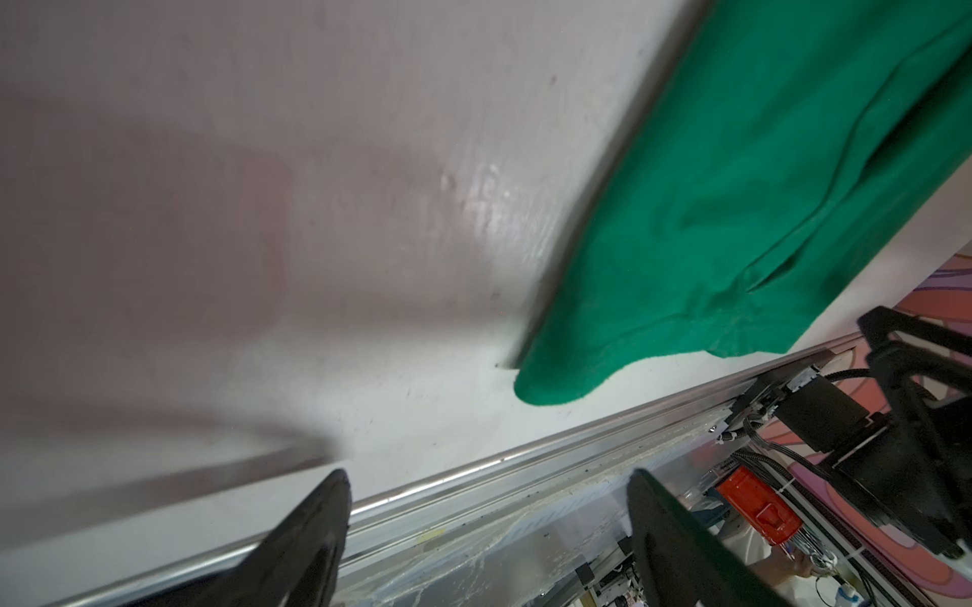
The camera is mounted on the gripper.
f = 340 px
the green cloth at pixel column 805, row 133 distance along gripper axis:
36 mm
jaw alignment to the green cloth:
Right by 85 mm, up by 84 mm
